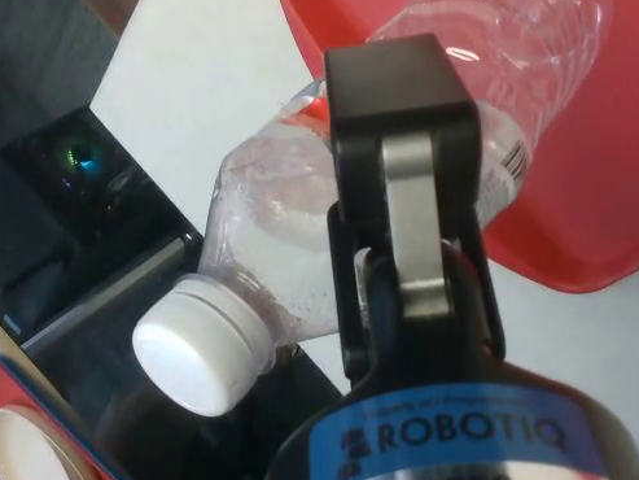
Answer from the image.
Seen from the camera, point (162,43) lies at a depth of 22 inches.
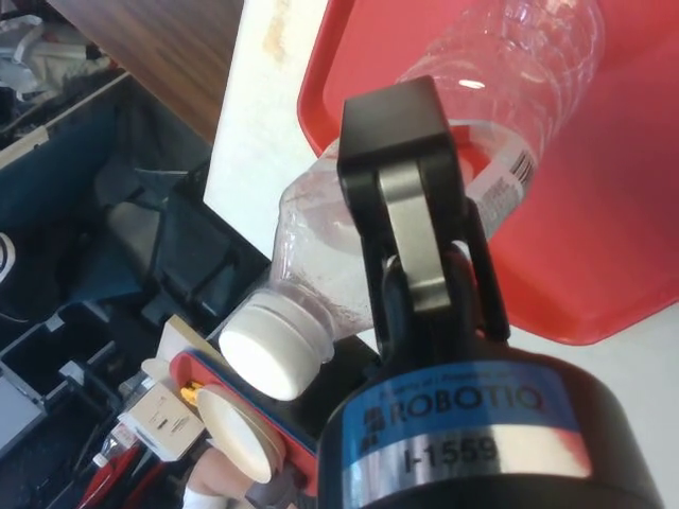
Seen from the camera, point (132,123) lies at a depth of 93 inches.
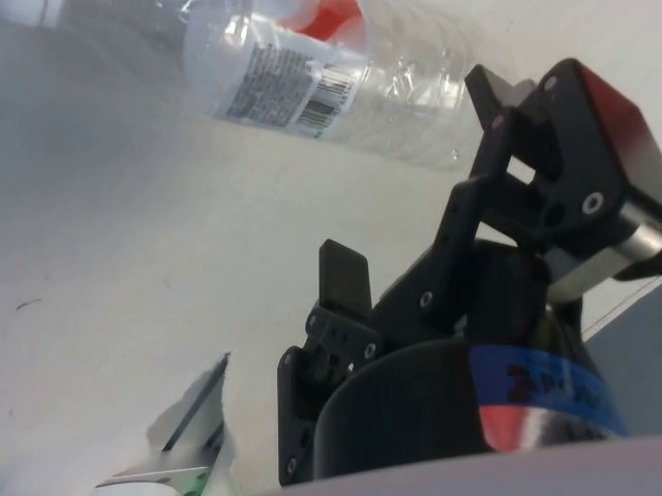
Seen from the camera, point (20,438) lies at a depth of 19 inches.
